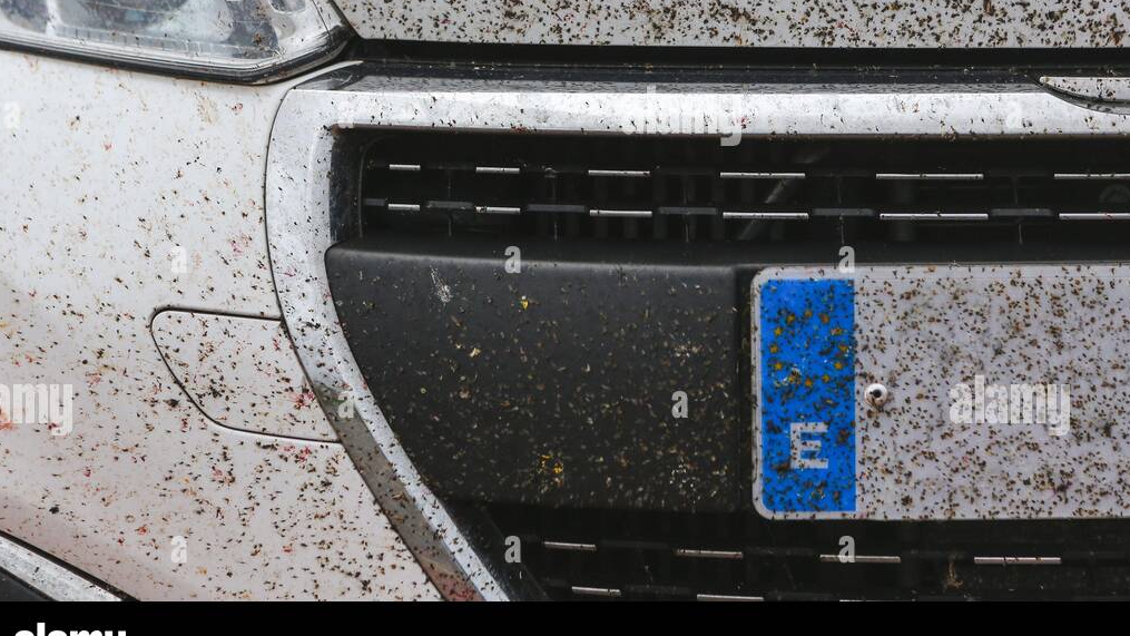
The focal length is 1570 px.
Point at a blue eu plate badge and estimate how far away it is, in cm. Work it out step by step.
Position in the image: (805, 395)
Edge pixels: (802, 276), (807, 517)
Apparent size = sqrt((807 - 802)**2 + (517 - 276)**2) = 241 px
Physical size ~ 10.4 cm
Distance = focal length * physical size / apparent size = 1570 * 10.4 / 241 = 67.8 cm
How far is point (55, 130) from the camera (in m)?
0.677
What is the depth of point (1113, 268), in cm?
66.9
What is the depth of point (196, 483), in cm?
71.1
